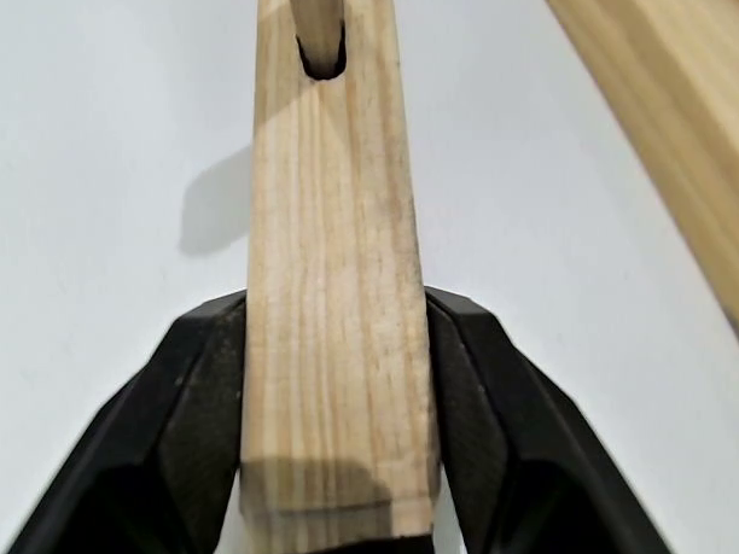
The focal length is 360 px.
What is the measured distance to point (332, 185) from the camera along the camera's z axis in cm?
9.1

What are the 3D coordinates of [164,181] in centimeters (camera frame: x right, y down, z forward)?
(-6.5, -3.0, 11.7)

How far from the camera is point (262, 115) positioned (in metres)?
0.099

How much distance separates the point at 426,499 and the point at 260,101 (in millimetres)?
103

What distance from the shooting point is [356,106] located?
9.8 cm

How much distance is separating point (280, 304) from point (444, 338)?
3.7 centimetres

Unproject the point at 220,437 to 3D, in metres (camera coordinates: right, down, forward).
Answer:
(-0.027, 0.030, 0.066)

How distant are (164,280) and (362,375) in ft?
0.216

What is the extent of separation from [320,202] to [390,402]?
50 mm

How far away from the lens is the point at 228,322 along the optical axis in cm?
7.3

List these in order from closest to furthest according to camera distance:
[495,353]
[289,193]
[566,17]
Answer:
[495,353]
[289,193]
[566,17]

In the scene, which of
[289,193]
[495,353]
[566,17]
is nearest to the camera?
[495,353]

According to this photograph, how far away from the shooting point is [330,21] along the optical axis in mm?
90

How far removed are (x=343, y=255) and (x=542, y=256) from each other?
6.8cm

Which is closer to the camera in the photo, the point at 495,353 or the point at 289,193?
the point at 495,353

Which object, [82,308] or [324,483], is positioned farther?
[82,308]

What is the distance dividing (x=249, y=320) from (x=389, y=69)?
0.249 ft

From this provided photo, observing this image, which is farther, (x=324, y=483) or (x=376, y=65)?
(x=376, y=65)

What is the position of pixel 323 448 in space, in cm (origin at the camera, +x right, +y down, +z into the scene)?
(-0.9, 3.4, 7.1)

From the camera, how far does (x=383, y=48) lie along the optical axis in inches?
4.07

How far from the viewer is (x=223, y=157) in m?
0.122

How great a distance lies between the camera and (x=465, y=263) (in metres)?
0.112

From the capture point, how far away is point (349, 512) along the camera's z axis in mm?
67
